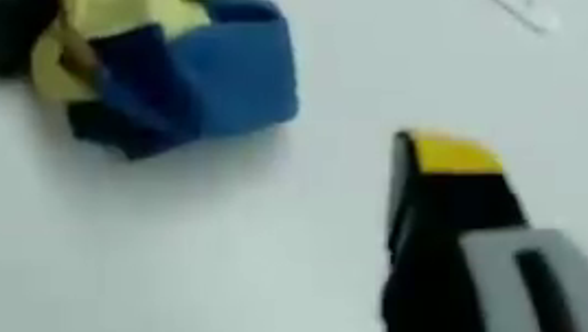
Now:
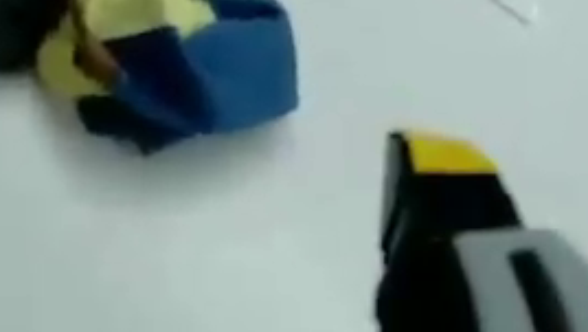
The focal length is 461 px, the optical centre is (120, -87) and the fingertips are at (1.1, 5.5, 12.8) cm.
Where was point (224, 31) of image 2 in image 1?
[217, 34]
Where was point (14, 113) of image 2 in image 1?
[5, 117]
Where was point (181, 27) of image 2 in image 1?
[167, 26]
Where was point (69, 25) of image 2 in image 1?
[57, 26]
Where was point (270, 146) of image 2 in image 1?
[266, 156]
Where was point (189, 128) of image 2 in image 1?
[177, 132]
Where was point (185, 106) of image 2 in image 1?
[171, 108]
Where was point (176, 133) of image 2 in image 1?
[164, 138]
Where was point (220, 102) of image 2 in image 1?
[210, 105]
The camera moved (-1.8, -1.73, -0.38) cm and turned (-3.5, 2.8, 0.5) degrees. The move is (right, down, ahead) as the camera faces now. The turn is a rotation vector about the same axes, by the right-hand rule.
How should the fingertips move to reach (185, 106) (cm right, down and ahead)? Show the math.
Match in image 1: (171, 108)
Lens distortion: noticeable, but triangulation still works here
Corrected for the turn = (171, 108) rotated by (3.5, -2.8, -0.5) degrees = (149, 75)
Disparity in x = 149 - 185 = -36 px
Pixels from centre = 149 - 120 = 29 px
Depth = (focal length × move right - pixels from centre × move ahead) / disparity = (461 × (-1.8) - 29 × (-0.38)) / (-36) = (-829.8 - (-11.02)) / (-36) = -818.78 / (-36) = 22.7 cm
Right of the camera ≈ 3.4 cm
Down from the camera ≈ 10.2 cm
Offset = (right, down, depth) - fingertips = (3.4, 10.2, 22.7) - (1.1, 5.5, 12.8) = (2.3, 4.7, 9.9) cm
Would closing now pinch that exact spot? no
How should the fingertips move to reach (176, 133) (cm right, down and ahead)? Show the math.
Match in image 1: (164, 138)
Lens distortion: noticeable, but triangulation still works here
Corrected for the turn = (164, 138) rotated by (3.5, -2.8, -0.5) degrees = (142, 103)
Disparity in x = 142 - 176 = -34 px
Pixels from centre = 142 - 120 = 22 px
Depth = (focal length × move right - pixels from centre × move ahead) / disparity = (461 × (-1.8) - 22 × (-0.38)) / (-34) = (-829.8 - (-8.36)) / (-34) = -821.44 / (-34) = 24.2 cm
Right of the camera ≈ 3.2 cm
Down from the camera ≈ 12.5 cm
Offset = (right, down, depth) - fingertips = (3.2, 12.5, 24.2) - (1.1, 5.5, 12.8) = (2.1, 7.0, 11.4) cm
Would closing now pinch that exact spot? no
